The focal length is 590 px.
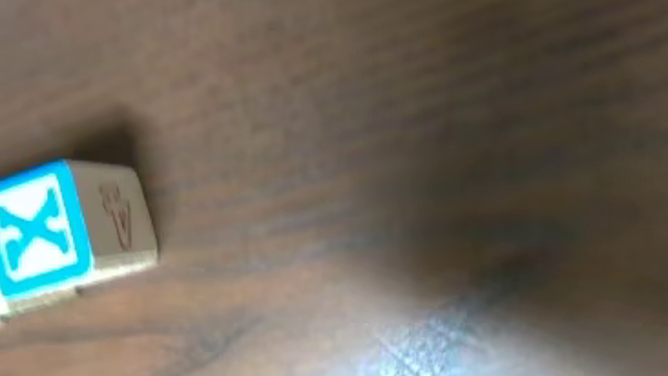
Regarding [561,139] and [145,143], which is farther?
[145,143]

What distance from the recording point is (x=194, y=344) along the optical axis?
171mm

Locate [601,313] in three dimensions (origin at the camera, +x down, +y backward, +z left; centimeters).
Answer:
(3.1, -14.1, -6.5)

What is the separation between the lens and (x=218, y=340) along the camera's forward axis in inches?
6.65

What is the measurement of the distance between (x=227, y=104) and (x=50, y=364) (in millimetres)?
100

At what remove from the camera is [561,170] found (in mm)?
145

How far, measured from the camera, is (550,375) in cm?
14.4

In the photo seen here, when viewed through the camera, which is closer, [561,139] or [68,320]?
[561,139]

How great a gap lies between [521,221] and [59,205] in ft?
0.38

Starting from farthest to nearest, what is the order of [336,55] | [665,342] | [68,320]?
[68,320]
[336,55]
[665,342]

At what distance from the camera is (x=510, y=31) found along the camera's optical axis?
149 mm

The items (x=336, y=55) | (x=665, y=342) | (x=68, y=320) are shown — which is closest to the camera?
(x=665, y=342)

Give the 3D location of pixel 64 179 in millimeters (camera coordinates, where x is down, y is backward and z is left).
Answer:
(-2, -149, 67)

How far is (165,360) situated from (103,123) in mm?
74

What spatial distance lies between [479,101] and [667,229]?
0.178 ft

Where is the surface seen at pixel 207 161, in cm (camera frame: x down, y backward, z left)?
(-0.7, -17.1, 3.6)

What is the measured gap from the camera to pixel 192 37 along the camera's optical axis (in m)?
0.17

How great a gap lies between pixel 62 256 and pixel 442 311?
0.319 feet

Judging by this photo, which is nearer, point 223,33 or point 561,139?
point 561,139

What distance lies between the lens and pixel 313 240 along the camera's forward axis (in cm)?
16.2

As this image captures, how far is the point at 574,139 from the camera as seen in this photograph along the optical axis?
14.4cm

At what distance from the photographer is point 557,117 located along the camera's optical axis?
0.478ft

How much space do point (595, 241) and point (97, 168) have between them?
129mm
